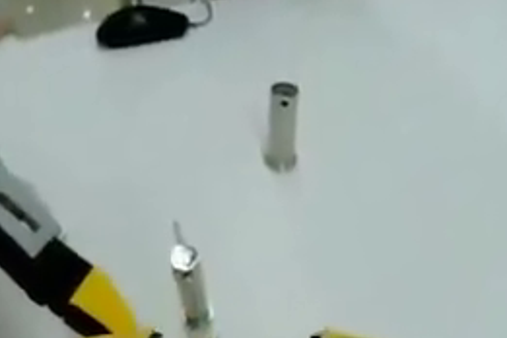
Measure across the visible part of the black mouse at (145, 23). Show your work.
True size ≈ 10.8 cm
Opposite edges: (95, 33), (185, 16)
Size in pixels = √((185 - 95)² + (33 - 16)²) = 92 px
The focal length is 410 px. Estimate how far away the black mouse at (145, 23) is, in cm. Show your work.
Distance from the camera = focal length · true size / size in pixels = 410 · 10.8 / 92 = 48.1 cm
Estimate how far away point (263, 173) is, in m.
0.30
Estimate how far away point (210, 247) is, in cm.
25.6
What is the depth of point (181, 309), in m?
0.23
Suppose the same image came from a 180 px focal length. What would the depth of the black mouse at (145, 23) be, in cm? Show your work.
Distance from the camera = focal length · true size / size in pixels = 180 · 10.8 / 92 = 21.1 cm
